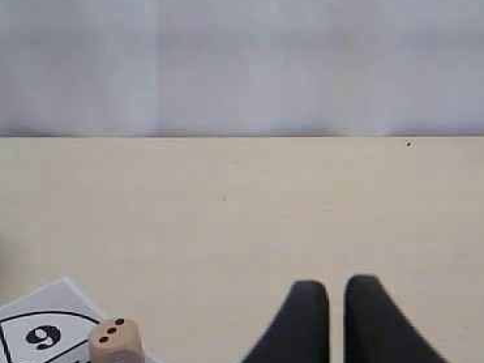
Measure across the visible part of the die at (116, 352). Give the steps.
Real size ≈ 2.9 cm
Edges: (91, 356), (142, 348)
Apparent size = sqrt((142 - 91)^2 + (356 - 348)^2) = 52 px
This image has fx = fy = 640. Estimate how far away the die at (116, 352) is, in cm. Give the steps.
Distance = focal length * real size / apparent size = 640 * 2.9 / 52 = 35.7 cm
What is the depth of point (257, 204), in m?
0.589
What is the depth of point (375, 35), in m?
0.670
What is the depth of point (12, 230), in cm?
54.8
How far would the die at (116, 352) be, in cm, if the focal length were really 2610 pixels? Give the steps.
Distance = focal length * real size / apparent size = 2610 * 2.9 / 52 = 145.6 cm
